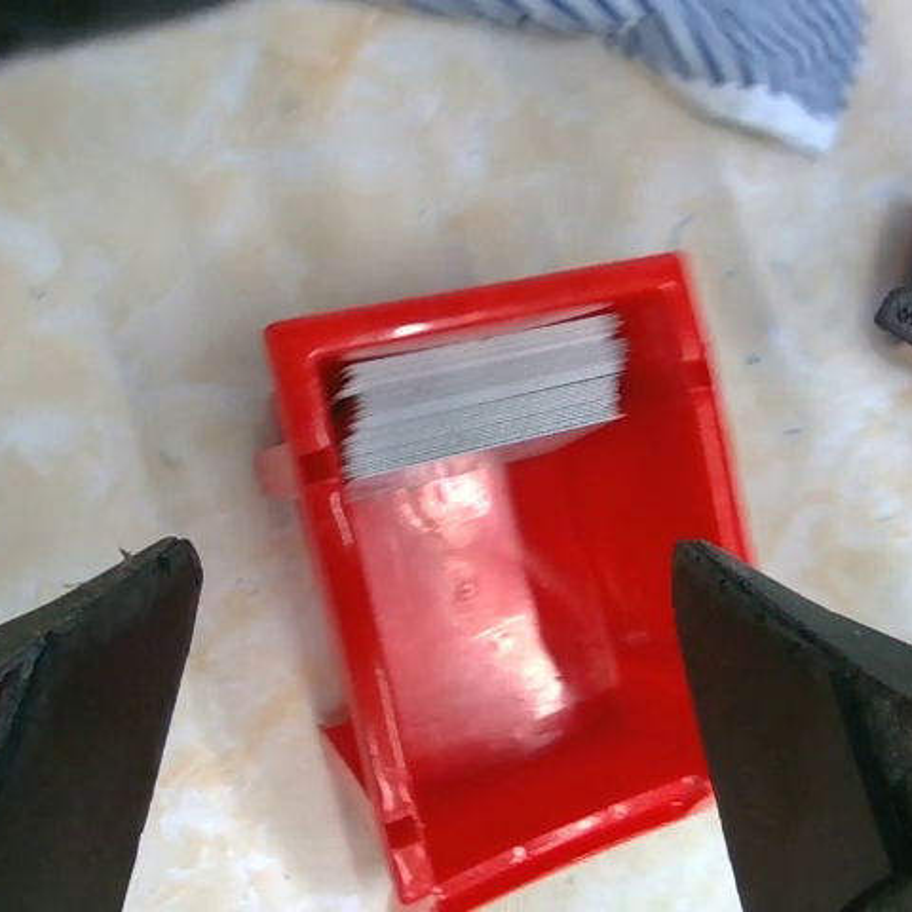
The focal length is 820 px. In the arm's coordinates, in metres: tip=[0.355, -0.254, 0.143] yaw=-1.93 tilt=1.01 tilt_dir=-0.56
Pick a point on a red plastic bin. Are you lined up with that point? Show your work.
Red plastic bin: at (515, 736)
Where the gripper would land, going straight down: (370, 559)
Offset right in the image ≈ 0.073 m
Offset up in the image ≈ -0.063 m
Image right, in the arm's axes = (cos(yaw), sin(yaw)) = (cos(-1.93), sin(-1.93)) = (-0.352, -0.936)
Image up, in the arm's axes = (-sin(yaw), cos(yaw)) = (0.936, -0.352)
Move = offset right × image right + offset up × image up = 0.073 × (-0.352, -0.936) + (-0.063) × (0.936, -0.352) = (-0.085, -0.046) m
New position = tip + move = (0.355, -0.254) + (-0.085, -0.046) = (0.270, -0.300) m
Distance to move = √((-0.085)² + (-0.046)²) = 0.097 m
Lined up (within 0.02 m)? 0.097 ≥ 0.02, so no
